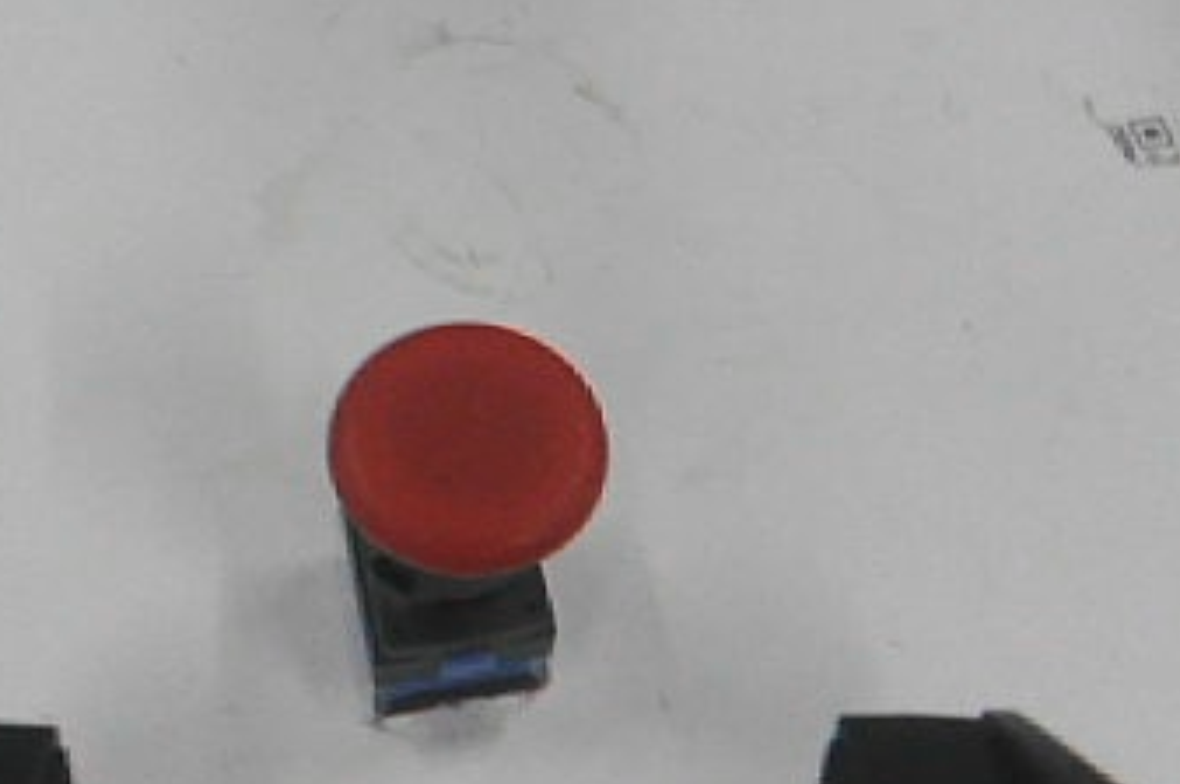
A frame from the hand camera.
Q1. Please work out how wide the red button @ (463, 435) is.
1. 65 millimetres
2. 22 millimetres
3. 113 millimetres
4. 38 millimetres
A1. 4. 38 millimetres

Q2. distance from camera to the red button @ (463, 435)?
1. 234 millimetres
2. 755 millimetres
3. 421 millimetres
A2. 1. 234 millimetres

